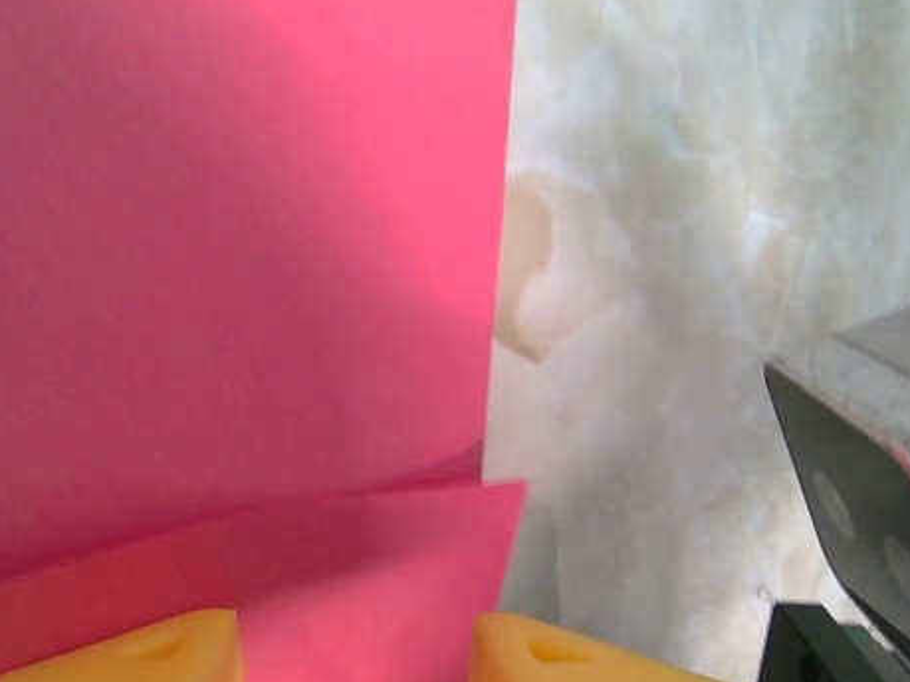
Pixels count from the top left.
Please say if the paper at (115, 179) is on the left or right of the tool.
left
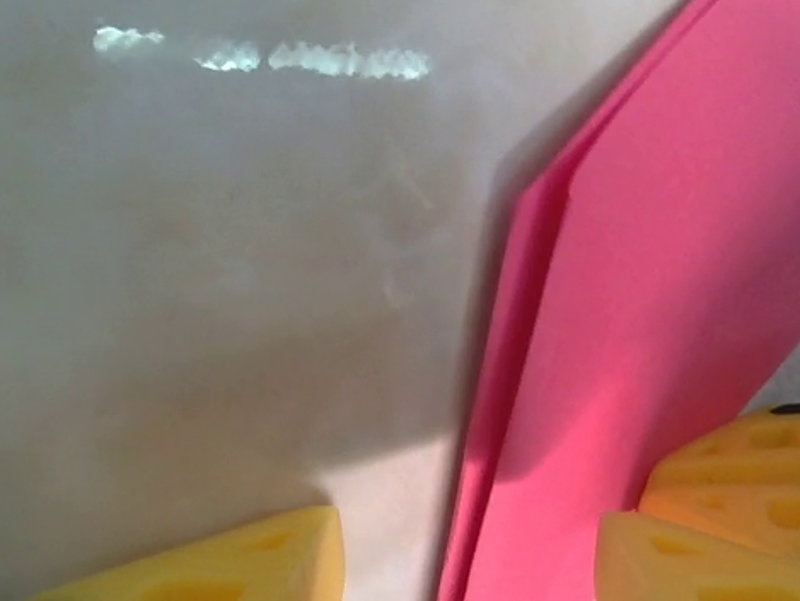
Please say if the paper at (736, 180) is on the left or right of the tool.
right
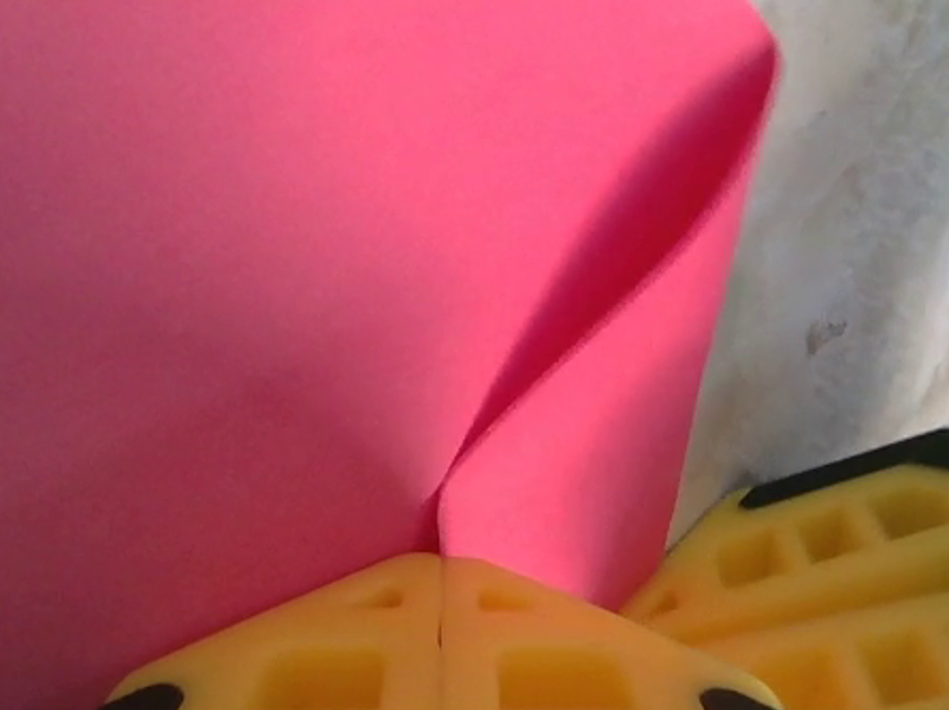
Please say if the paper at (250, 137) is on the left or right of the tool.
left
